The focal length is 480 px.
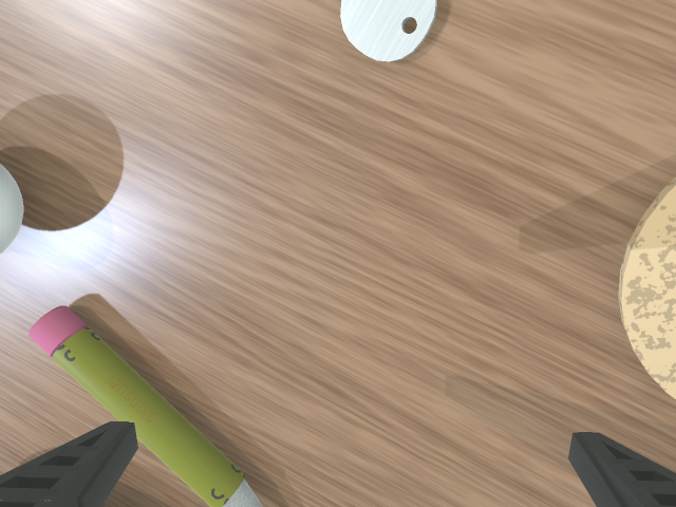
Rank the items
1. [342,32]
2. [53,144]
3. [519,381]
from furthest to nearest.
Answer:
[53,144]
[519,381]
[342,32]

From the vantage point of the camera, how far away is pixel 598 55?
11.6 cm

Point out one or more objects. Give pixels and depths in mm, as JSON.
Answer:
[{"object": "marker", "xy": [142, 409], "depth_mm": 193}]

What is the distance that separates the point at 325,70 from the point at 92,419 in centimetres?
19.7

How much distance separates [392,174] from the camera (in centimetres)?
14.2

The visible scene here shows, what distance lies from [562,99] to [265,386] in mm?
141

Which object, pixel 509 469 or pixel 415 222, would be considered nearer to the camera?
pixel 415 222

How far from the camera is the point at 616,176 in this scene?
12.4cm

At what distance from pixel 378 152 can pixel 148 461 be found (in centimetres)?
18.5

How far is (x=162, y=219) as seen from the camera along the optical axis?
0.570 feet

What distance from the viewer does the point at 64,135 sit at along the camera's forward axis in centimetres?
17.4

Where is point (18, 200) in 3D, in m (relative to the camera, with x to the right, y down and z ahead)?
(-0.119, -0.020, 0.177)

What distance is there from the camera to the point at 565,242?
13.4 cm

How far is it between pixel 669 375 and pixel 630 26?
0.094 metres

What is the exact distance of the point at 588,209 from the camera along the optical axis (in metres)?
0.129

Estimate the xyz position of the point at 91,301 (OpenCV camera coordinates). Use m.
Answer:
(-0.104, 0.020, 0.200)

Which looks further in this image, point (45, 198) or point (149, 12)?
point (45, 198)

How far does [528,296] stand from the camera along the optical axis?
14.3 cm
